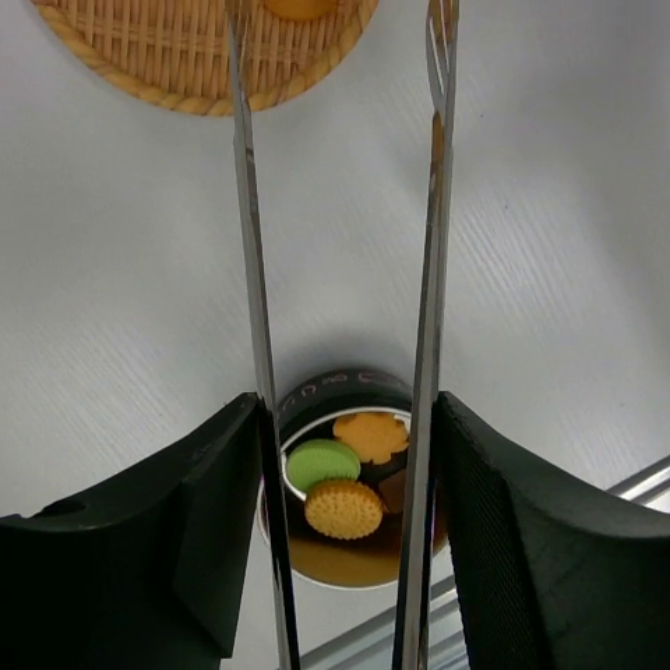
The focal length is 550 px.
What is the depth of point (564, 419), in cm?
37.3
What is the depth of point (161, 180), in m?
0.30
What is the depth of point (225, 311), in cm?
32.3
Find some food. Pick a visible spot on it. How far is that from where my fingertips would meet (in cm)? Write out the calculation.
Where the fingertips would meet: pixel (345, 406), depth ≈ 14.9 cm
Food: pixel (342, 487), depth ≈ 32.2 cm
Ahead = object depth − fingertip depth = 32.2 − 14.9 = 17.3 cm
Right of the fingertips ≈ -0.1 cm
Down from the fingertips ≈ 7.1 cm
Straight-line distance = √(ahead² + right² + down²) = √(17.3² + (-0.1)² + 7.1²) = 18.7 cm
